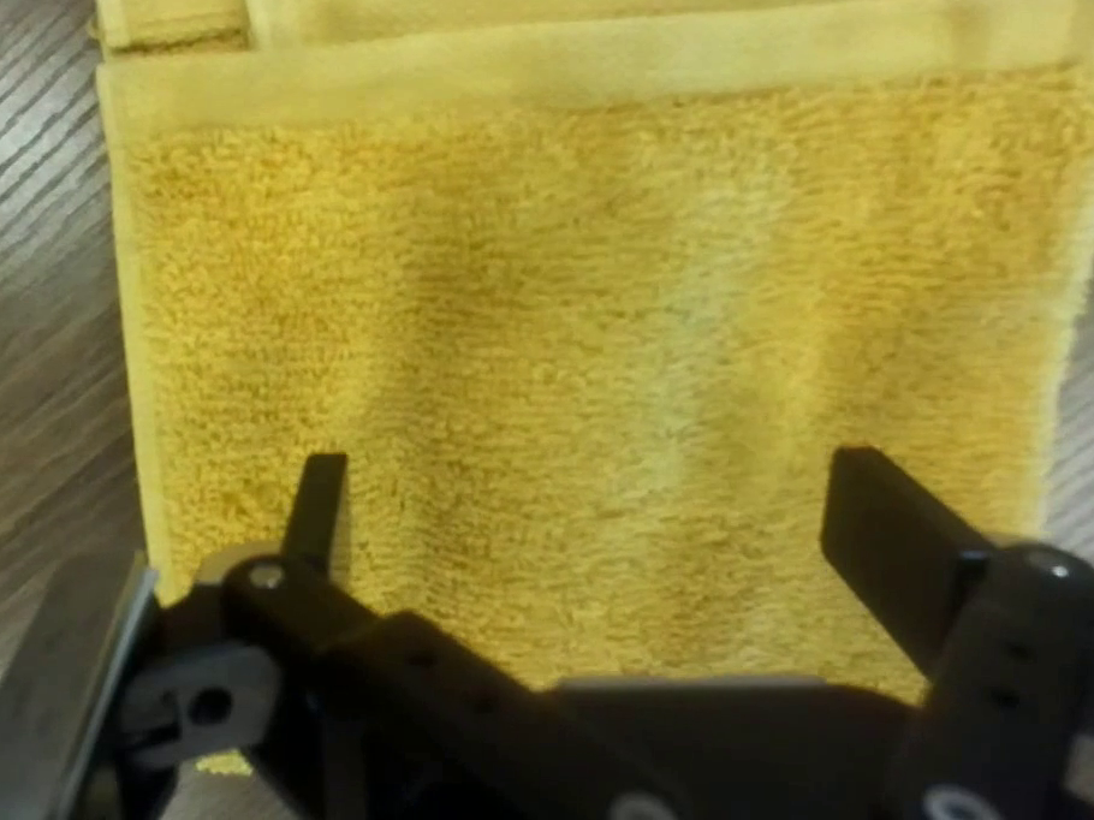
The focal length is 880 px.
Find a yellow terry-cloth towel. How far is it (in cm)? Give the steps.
Position in the image: (578, 265)
Edge pixels: (134, 407), (1070, 329)
Apparent size = √((1070 − 134)² + (407 − 329)²) = 939 px
Actual size ≈ 19.2 cm
Depth = focal length × actual size / apparent size = 880 × 19.2 / 939 = 18.0 cm
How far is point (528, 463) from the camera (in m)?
0.19
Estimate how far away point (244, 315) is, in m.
0.18
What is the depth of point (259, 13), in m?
0.16
